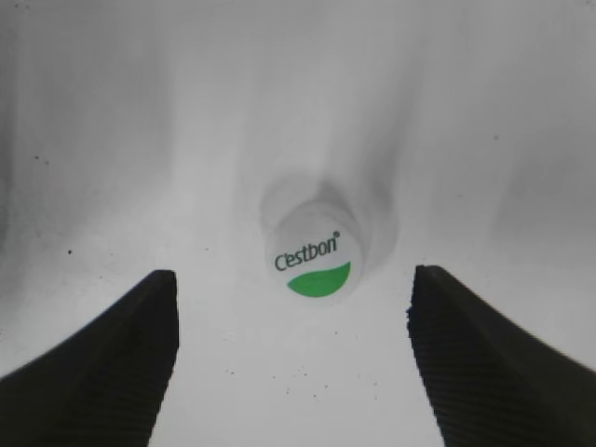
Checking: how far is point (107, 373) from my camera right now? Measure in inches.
Depth: 3.2 inches.

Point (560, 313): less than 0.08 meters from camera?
No.

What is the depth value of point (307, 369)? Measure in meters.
Point (307, 369) sits about 0.162 meters away.

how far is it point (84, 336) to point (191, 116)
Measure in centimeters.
Approximately 8.2 centimeters.

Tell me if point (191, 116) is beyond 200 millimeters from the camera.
No.

